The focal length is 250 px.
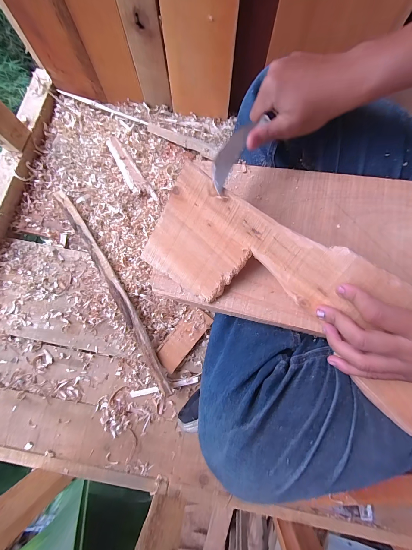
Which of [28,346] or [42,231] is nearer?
[28,346]

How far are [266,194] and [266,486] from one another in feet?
1.009

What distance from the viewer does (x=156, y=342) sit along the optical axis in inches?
17.77

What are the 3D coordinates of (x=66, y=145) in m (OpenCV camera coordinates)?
(-0.295, -0.274, 0.531)

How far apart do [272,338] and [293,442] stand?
9.6 centimetres

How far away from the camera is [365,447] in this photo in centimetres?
24.0

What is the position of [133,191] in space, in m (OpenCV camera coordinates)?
(-0.145, -0.167, 0.502)

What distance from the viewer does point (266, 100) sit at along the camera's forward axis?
27.3cm

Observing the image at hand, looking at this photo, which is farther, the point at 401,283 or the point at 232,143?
the point at 232,143

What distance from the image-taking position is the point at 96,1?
0.377 meters

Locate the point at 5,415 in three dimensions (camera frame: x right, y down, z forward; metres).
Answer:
(-0.334, 0.234, 0.419)

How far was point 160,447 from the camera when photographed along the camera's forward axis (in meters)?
0.420

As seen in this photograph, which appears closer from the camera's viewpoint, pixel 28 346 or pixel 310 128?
pixel 310 128

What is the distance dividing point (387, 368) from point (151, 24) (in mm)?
558

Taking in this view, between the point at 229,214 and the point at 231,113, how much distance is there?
39.8cm

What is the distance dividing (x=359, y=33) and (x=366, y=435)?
1.653 feet

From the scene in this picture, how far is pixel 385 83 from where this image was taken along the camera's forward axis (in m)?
0.243

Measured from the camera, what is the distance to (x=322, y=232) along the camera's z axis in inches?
11.68

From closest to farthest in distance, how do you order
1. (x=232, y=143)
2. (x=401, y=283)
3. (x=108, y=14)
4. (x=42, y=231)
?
(x=401, y=283), (x=232, y=143), (x=108, y=14), (x=42, y=231)

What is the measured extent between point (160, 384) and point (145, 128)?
50.7 cm

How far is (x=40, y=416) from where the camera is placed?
42.2 centimetres

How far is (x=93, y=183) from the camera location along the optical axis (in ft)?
1.692

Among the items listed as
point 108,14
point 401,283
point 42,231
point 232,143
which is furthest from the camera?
point 42,231
